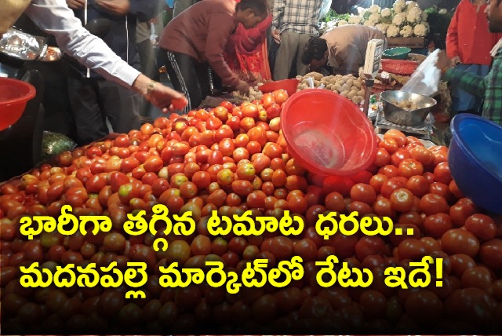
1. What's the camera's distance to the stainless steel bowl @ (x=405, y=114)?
299.3 cm
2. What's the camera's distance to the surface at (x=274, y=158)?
219.3 cm
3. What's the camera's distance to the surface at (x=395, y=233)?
198.3 cm
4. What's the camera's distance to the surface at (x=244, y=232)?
202.8 cm
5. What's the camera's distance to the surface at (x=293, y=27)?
439.0 cm
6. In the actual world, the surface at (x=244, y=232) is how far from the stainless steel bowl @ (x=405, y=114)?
139.9 cm
